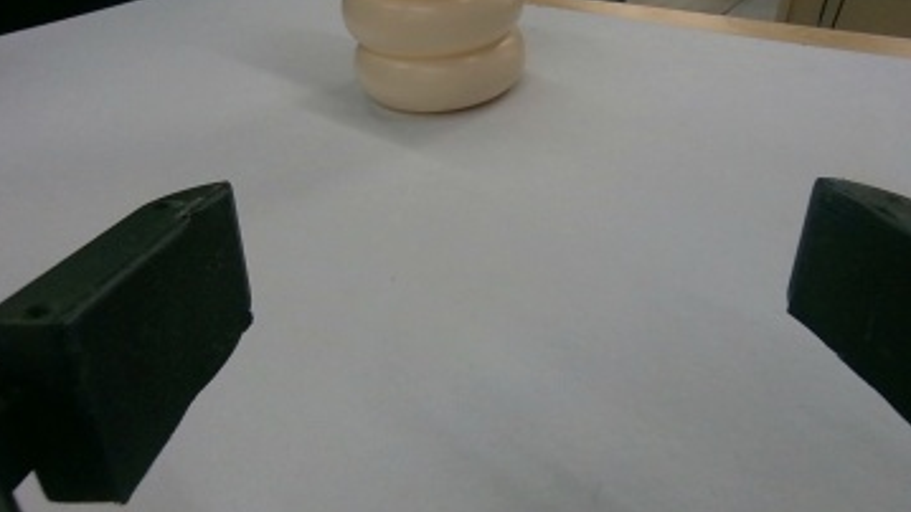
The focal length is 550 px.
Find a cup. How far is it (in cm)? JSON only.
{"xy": [430, 3], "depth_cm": 27.6}
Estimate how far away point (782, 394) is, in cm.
15.3
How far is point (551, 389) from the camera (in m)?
0.16
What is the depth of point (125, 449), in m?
0.06
